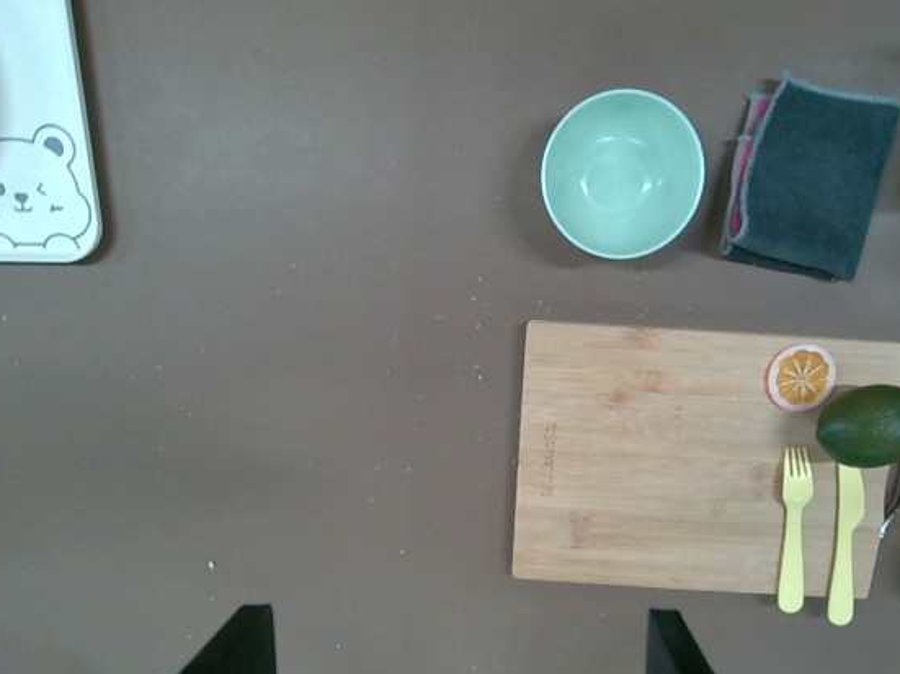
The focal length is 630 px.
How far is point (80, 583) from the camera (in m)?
0.62
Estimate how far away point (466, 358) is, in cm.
55.4
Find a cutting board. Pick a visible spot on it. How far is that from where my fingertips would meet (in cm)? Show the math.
Where the fingertips would meet: at (467, 624), depth ~ 16.4 cm
Cutting board: at (655, 436), depth ~ 54.9 cm
Ahead = object depth - fingertip depth = 54.9 - 16.4 = 38.5 cm
Right of the fingertips ~ 13.8 cm
Down from the fingertips ~ -2.3 cm
Straight-line distance = sqrt(ahead**2 + right**2 + down**2) = sqrt(38.5**2 + 13.8**2 + (-2.3)**2) = 41.0 cm
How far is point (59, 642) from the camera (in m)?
0.63
